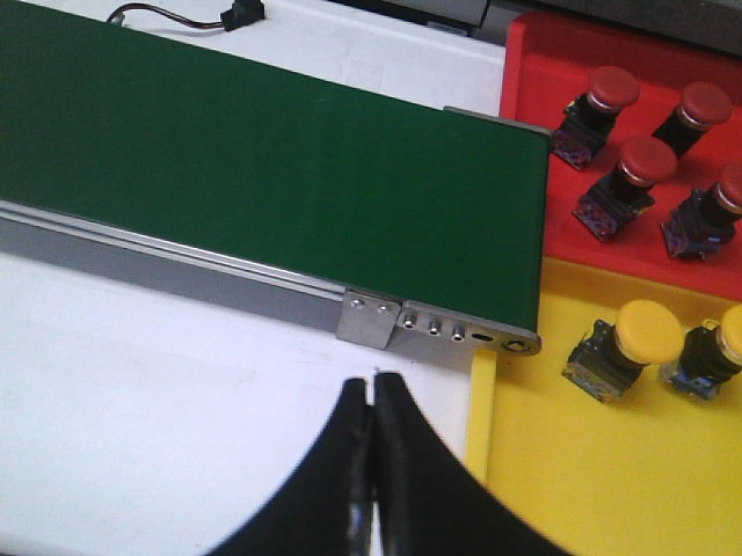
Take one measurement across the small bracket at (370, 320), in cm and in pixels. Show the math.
Actual size ≈ 3.2 cm
Edge pixels: (341, 313), (393, 326)
Apparent size = √((393 − 341)² + (326 − 313)²) = 54 px
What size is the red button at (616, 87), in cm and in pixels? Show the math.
Actual size ≈ 3.6 cm
Edge pixels: (589, 87), (639, 87)
Apparent size = 639 − 589 = 50 px
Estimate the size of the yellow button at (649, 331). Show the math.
Actual size ≈ 3.6 cm
Edge pixels: (616, 331), (682, 331)
Apparent size = 682 − 616 = 66 px
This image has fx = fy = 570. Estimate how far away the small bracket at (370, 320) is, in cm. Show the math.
Depth = focal length × actual size / apparent size = 570 × 3.2 / 54 = 33.8 cm
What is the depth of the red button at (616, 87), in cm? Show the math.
Depth = focal length × actual size / apparent size = 570 × 3.6 / 50 = 41.0 cm
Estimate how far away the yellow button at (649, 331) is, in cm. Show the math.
Depth = focal length × actual size / apparent size = 570 × 3.6 / 66 = 31.1 cm
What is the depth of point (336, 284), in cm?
32.1
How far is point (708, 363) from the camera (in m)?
0.350
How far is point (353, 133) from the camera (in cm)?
37.3
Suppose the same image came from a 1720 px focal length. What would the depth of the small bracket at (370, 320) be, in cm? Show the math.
Depth = focal length × actual size / apparent size = 1720 × 3.2 / 54 = 101.9 cm
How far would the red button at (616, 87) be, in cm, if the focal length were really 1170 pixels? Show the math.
Depth = focal length × actual size / apparent size = 1170 × 3.6 / 50 = 84.2 cm
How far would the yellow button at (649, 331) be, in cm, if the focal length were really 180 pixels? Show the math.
Depth = focal length × actual size / apparent size = 180 × 3.6 / 66 = 9.8 cm
